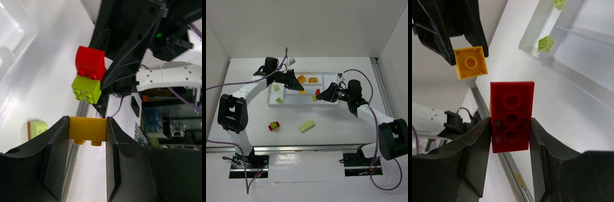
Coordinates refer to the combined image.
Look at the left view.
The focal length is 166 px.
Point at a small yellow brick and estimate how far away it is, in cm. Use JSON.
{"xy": [87, 128], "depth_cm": 14.0}
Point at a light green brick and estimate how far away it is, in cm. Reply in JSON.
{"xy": [86, 88], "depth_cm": 20.5}
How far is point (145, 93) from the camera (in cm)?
462.3
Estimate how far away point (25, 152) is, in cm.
6.9
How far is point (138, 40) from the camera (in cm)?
20.9
